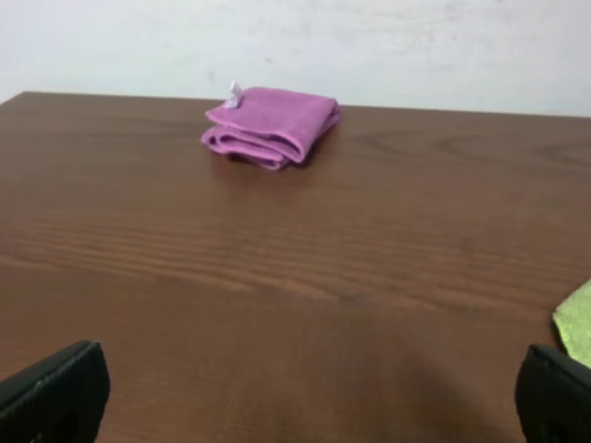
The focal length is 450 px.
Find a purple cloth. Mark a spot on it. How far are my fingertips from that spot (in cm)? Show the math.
Where the fingertips would meet: pixel (305, 365), depth ≈ 9.5 cm
Purple cloth: pixel (267, 131), depth ≈ 45.2 cm
Ahead = object depth - fingertip depth = 45.2 - 9.5 = 35.7 cm
Right of the fingertips ≈ -4.1 cm
Down from the fingertips ≈ -11.1 cm
Straight-line distance = √(ahead² + right² + down²) = √(35.7² + (-4.1)² + (-11.1)²) = 37.6 cm
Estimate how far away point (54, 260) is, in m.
0.36
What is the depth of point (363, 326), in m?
0.30
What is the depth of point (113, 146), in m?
0.53
